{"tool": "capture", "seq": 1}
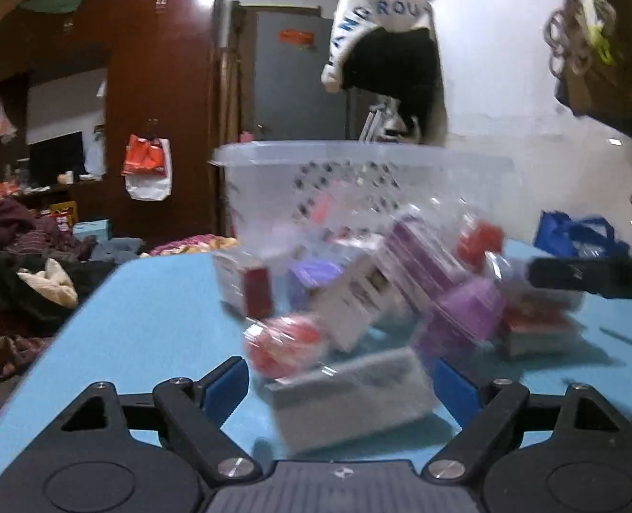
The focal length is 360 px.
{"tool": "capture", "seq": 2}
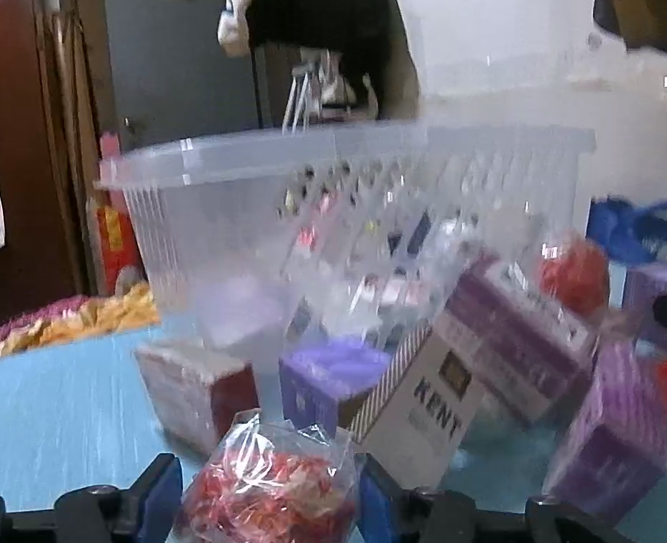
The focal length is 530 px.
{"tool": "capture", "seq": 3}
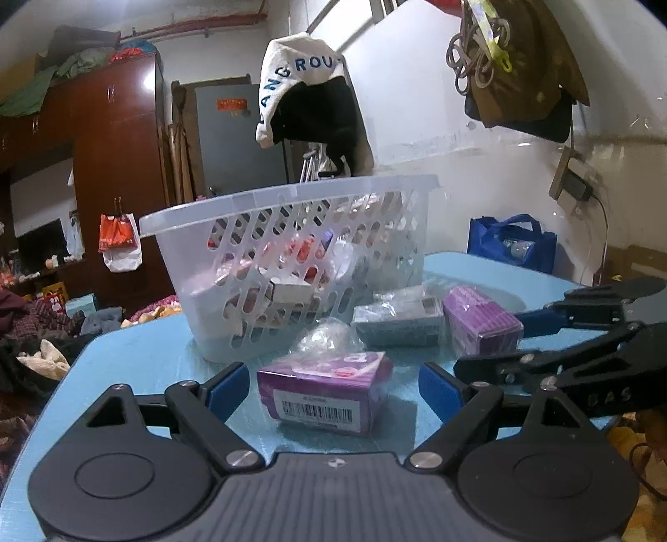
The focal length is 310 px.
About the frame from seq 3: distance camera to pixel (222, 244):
20.2 cm
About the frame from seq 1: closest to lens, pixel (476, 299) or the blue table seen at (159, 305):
Pixel (476, 299)
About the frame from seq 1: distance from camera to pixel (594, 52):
37.7 cm
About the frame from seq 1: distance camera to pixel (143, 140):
217.1 cm
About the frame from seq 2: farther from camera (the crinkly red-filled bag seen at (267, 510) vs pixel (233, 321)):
Pixel (233, 321)
